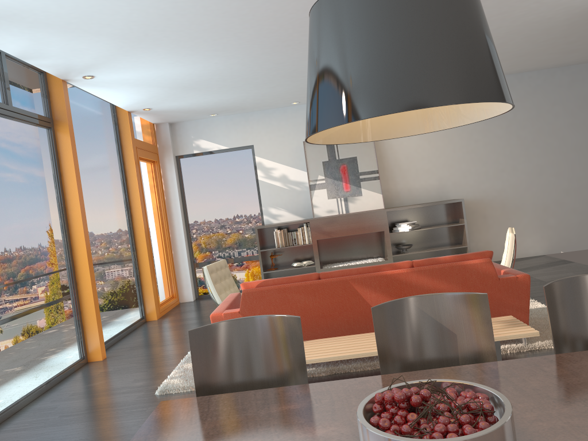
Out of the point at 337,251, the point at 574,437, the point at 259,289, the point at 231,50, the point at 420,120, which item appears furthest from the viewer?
the point at 337,251

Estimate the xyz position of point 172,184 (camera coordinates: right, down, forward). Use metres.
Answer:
(-2.12, -0.56, 8.89)

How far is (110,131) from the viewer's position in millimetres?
7316

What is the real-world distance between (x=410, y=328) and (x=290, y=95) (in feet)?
20.7

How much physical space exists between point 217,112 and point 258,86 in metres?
1.61

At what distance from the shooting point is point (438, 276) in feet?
13.3

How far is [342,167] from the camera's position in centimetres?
865

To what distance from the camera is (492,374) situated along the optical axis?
187 centimetres

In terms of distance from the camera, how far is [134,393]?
4412mm

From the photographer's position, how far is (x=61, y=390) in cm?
478

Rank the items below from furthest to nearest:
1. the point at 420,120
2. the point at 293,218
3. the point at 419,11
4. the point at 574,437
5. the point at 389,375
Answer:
the point at 293,218
the point at 389,375
the point at 420,120
the point at 574,437
the point at 419,11

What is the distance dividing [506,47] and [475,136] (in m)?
2.10

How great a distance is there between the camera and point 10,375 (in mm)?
4362

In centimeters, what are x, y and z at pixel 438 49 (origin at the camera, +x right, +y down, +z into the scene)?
(33, -38, 117)

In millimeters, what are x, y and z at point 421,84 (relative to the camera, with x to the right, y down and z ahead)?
(288, -299, 1153)

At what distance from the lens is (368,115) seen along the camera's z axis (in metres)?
1.18

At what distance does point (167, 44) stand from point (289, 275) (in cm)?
484

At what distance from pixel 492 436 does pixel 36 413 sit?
4128 millimetres

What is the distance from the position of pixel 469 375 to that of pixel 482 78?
1.17 meters

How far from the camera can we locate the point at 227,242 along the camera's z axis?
9.08 m

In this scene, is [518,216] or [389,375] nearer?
[389,375]

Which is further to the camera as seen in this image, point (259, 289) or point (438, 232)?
point (438, 232)

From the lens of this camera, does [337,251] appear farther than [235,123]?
No
